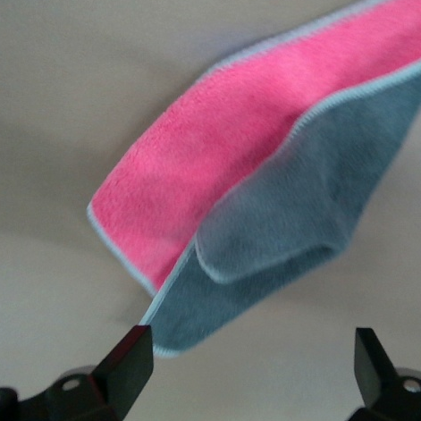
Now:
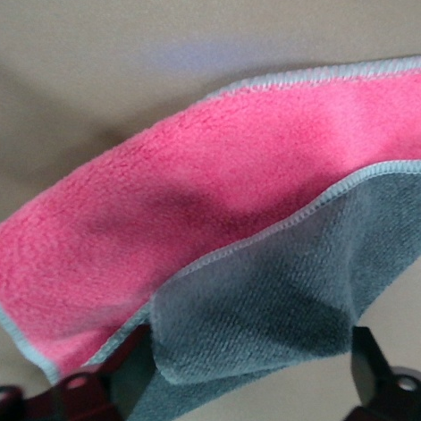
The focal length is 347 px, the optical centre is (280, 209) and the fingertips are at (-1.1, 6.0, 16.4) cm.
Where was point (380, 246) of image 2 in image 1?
[352, 160]
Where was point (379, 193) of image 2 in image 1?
[337, 119]
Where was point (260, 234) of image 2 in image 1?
[257, 169]
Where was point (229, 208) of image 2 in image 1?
[232, 155]
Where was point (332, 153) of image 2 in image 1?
[293, 98]
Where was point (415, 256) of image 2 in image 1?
[384, 163]
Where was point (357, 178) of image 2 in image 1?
[315, 112]
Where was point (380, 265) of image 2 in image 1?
[357, 176]
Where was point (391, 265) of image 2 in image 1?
[367, 175]
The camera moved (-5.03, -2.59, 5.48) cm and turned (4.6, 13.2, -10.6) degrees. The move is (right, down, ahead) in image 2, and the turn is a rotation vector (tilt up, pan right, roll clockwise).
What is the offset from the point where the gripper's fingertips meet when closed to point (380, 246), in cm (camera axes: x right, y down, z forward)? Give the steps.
Match in image 1: (352, 160)
Lens distortion: small
Corrected for the turn = (352, 160) rotated by (-4.6, -13.2, 10.6) degrees = (276, 195)
Shift in x = 276 - 380 = -104 px
Pixels from centre = 276 - 280 = -4 px
Depth = (focal length · move right - pixels from centre · move ahead) / shift = (347 · (-5.03) - (-4) · 5.48) / (-104) = (-1745.41 - (-21.92)) / (-104) = -1723.49 / (-104) = 16.6 cm
Right of the camera = (x - centre x) · depth / focal length = (380 - 280) · 16.6 / 347 = 4.8 cm
Down from the camera = (y - centre y) · depth / focal length = (246 - 209) · 16.6 / 347 = 1.8 cm
Offset = (right, down, depth) - fingertips = (4.8, 1.8, 16.6) - (-1.1, 6.0, 16.4) = (5.9, -4.2, 0.2) cm
Between the fingers? no
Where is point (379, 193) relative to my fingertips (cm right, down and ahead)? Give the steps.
Match in image 1: (337, 119)
Lens distortion: small
Corrected for the turn = (337, 119) rotated by (-4.6, -13.2, 10.6) degrees = (269, 154)
Shift in x = 269 - 379 = -110 px
Pixels from centre = 269 - 280 = -11 px
Depth = (focal length · move right - pixels from centre · move ahead) / shift = (347 · (-5.03) - (-11) · 5.48) / (-110) = (-1745.41 - (-60.28)) / (-110) = -1685.13 / (-110) = 15.3 cm
Right of the camera = (x - centre x) · depth / focal length = (379 - 280) · 15.3 / 347 = 4.4 cm
Down from the camera = (y - centre y) · depth / focal length = (193 - 209) · 15.3 / 347 = -0.7 cm
Offset = (right, down, depth) - fingertips = (4.4, -0.7, 15.3) - (-1.1, 6.0, 16.4) = (5.5, -6.7, -1.1) cm
Between the fingers? no
